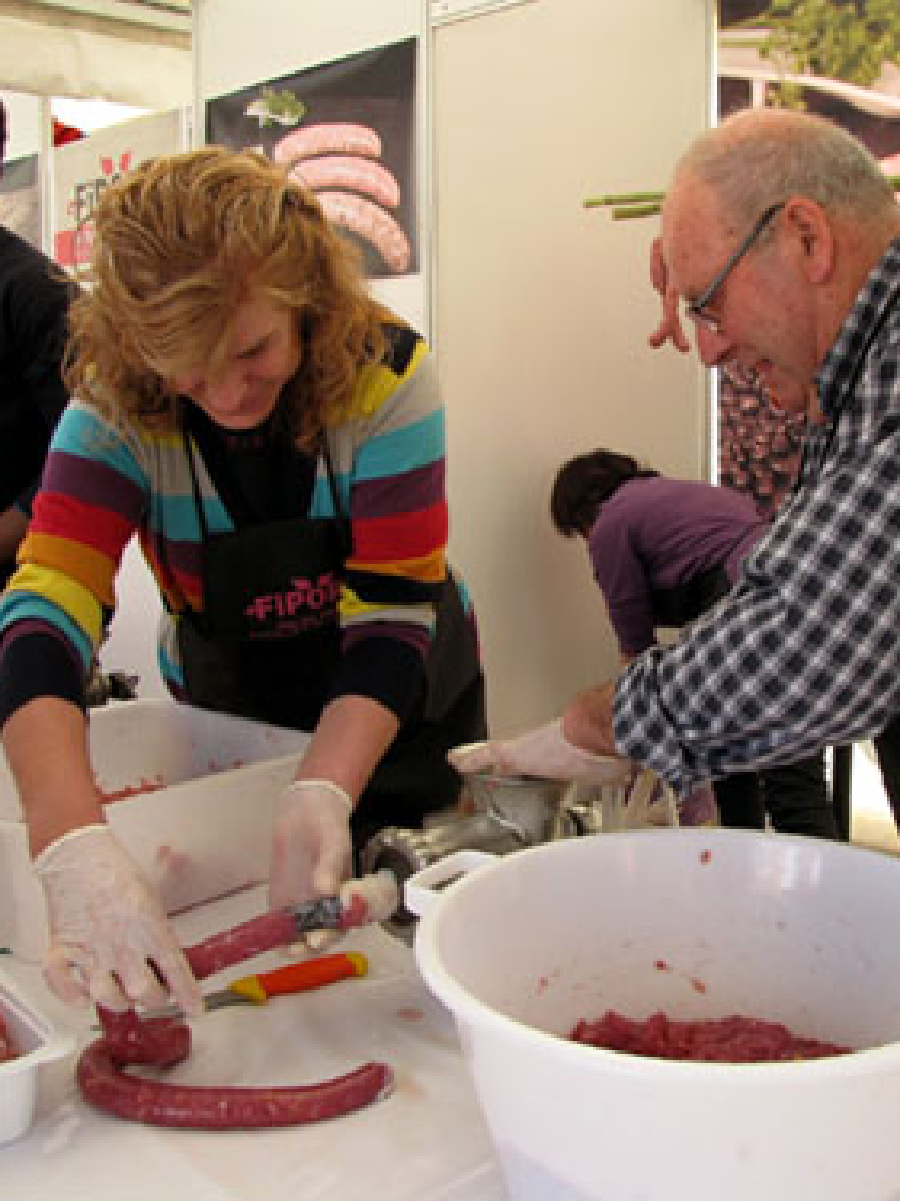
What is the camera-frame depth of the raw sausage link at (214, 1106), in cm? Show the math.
Opposite edges: (87, 1046), (368, 1106)
Real span across the line of sight ~ 24.9 cm
Span in the image = sqrt((368 - 87)**2 + (1106 - 1046)**2) = 287 px
Focal length ~ 1220 px
Distance = focal length * real span / span in the image = 1220 * 24.9 / 287 = 105.8 cm
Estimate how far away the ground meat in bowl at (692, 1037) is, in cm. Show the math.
Opposite edges: (569, 1037), (848, 1049)
Real span across the line of sight ~ 24.4 cm
Span in the image = sqrt((848 - 569)**2 + (1049 - 1037)**2) = 279 px
Distance = focal length * real span / span in the image = 1220 * 24.4 / 279 = 106.7 cm
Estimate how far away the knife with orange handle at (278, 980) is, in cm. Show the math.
Opposite edges: (205, 1002), (369, 959)
Real span across the line of sight ~ 18.1 cm
Span in the image = sqrt((369 - 205)**2 + (1002 - 959)**2) = 170 px
Distance = focal length * real span / span in the image = 1220 * 18.1 / 170 = 129.9 cm
